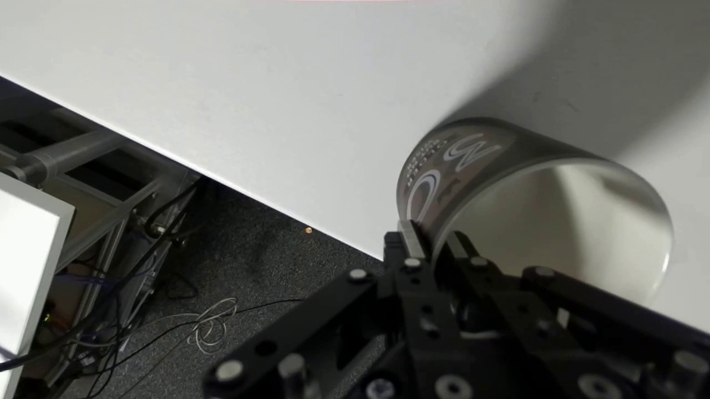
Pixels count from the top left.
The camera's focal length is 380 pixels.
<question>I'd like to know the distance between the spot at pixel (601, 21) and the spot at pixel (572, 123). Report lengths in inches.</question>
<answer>approx. 2.0in</answer>
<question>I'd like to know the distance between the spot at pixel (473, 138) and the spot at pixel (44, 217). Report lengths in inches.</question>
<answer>approx. 17.3in</answer>
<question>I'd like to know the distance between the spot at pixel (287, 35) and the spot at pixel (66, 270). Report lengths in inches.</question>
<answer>approx. 31.3in</answer>
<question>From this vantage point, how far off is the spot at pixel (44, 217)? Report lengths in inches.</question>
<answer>approx. 15.7in</answer>
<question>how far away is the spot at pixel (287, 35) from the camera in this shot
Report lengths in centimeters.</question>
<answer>approx. 19.2cm</answer>
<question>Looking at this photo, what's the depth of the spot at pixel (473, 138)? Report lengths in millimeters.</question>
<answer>approx. 174mm</answer>
